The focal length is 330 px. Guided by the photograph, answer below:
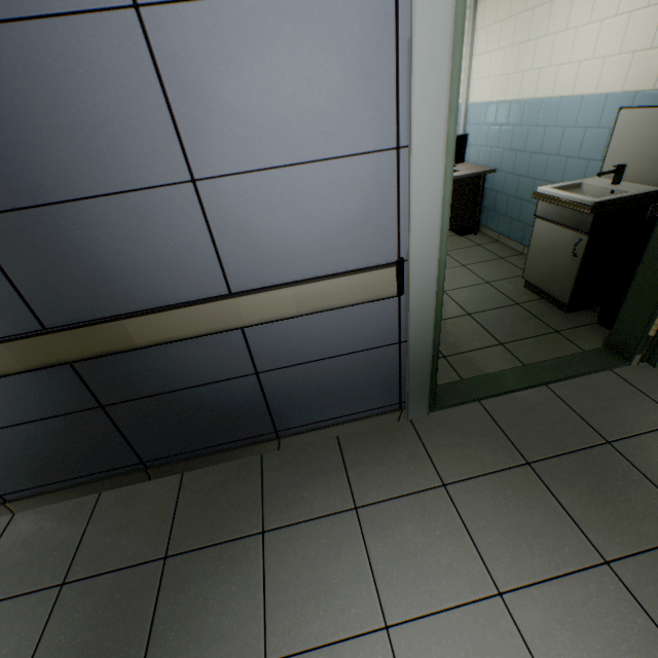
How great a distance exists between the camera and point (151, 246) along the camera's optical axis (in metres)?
1.35

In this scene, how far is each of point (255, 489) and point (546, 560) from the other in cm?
148

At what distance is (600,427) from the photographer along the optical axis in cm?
198

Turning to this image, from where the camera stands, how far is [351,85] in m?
1.19

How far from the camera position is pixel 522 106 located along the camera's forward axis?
11.9ft

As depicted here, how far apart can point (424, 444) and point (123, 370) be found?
5.68ft

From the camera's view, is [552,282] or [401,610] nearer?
[401,610]

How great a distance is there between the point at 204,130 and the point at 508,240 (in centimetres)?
418

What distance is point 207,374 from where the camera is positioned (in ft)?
5.71

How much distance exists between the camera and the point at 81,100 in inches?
42.3

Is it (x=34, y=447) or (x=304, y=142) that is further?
(x=34, y=447)

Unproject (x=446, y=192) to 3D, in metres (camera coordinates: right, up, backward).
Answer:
(0.52, 0.60, -1.45)

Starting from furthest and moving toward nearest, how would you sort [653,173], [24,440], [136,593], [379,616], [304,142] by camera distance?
[653,173] → [24,440] → [136,593] → [379,616] → [304,142]

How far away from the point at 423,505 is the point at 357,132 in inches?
70.6

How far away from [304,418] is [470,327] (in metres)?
1.79

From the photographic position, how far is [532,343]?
268 cm

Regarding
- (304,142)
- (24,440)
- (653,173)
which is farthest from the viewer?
(653,173)

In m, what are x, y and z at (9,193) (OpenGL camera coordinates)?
(-1.14, 0.48, -1.17)

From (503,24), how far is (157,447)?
5.33 meters

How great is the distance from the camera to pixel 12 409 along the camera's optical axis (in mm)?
1636

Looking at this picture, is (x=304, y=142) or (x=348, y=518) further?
(x=348, y=518)

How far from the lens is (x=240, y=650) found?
4.42 feet

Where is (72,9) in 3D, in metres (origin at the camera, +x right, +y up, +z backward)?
(-0.75, 0.94, -0.96)
